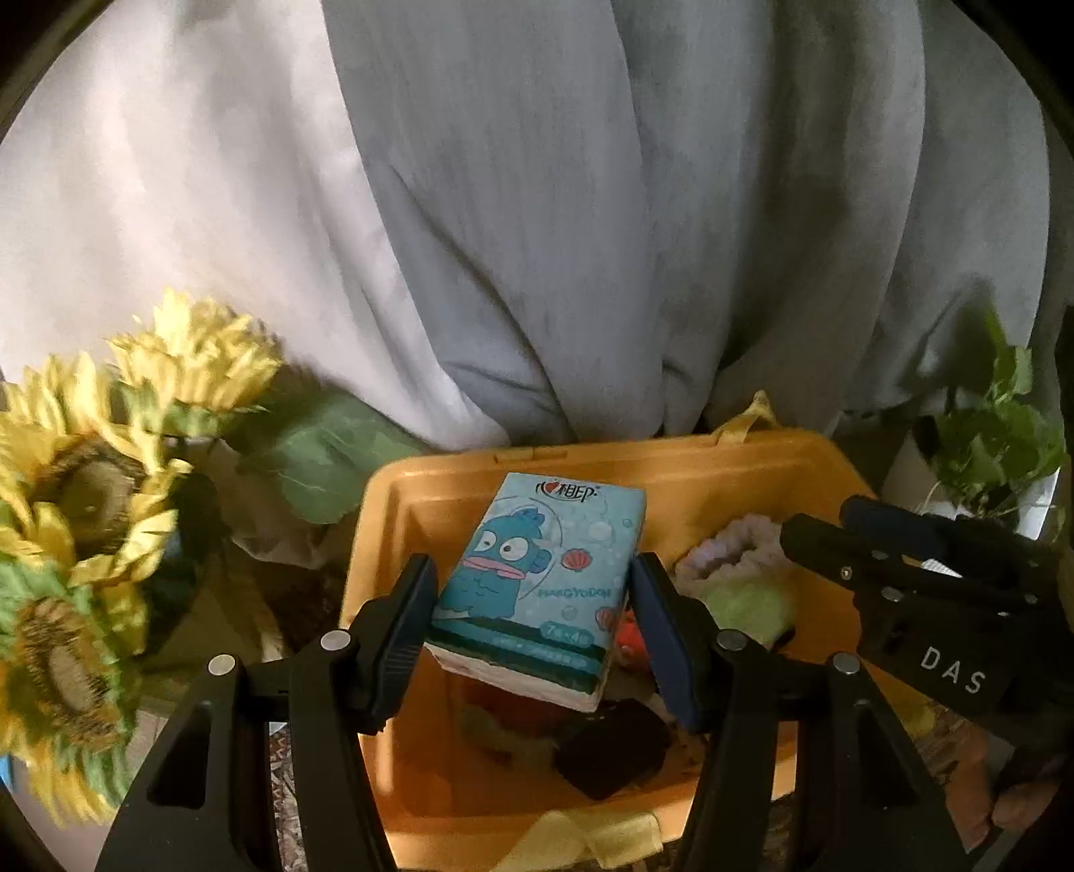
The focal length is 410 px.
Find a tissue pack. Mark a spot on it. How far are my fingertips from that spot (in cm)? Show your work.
Where the fingertips would meet: pixel (531, 562), depth ≈ 13.1 cm
Tissue pack: pixel (537, 576), depth ≈ 11.2 cm
Ahead = object depth − fingertip depth = 11.2 − 13.1 = -1.9 cm
Right of the fingertips ≈ 0.2 cm
Down from the fingertips ≈ -0.1 cm
Straight-line distance = √(ahead² + right² + down²) = √((-1.9)² + 0.2² + (-0.1)²) = 1.9 cm
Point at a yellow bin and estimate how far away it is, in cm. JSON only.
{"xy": [671, 462], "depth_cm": 22.7}
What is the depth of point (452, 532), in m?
0.23
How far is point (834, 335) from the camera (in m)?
0.19
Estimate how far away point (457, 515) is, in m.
0.23
